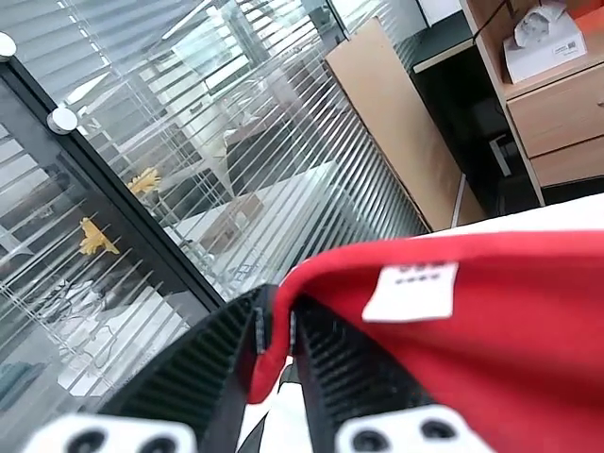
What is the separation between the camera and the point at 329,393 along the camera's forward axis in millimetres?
87

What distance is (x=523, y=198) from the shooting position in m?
1.878

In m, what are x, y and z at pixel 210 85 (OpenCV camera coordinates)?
(-0.213, -0.329, 1.003)

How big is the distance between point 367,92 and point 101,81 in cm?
96.7

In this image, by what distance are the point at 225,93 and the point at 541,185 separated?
3.769ft

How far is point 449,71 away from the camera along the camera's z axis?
6.341ft

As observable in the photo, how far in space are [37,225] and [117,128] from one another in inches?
9.28

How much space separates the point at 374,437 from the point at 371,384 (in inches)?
0.63

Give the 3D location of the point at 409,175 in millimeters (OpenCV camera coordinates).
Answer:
(413, -194, 1637)

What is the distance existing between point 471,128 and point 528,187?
0.380 m

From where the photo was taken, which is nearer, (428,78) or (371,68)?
(371,68)

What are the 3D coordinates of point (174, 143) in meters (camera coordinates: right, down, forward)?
(-0.262, -0.167, 0.876)

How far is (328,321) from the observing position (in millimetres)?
112

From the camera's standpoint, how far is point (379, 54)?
158.7 cm

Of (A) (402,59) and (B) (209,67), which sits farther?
(A) (402,59)

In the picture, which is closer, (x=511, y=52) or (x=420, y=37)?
(x=511, y=52)

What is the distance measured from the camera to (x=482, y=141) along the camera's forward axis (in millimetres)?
2065

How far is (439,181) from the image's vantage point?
180.0 centimetres

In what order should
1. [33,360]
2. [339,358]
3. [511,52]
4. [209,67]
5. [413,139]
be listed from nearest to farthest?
[339,358] → [33,360] → [209,67] → [511,52] → [413,139]

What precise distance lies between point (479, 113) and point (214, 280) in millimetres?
1632

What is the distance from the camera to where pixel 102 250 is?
691 mm

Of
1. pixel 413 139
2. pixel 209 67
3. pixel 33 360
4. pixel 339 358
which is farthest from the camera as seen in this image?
pixel 413 139

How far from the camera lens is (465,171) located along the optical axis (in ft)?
6.782
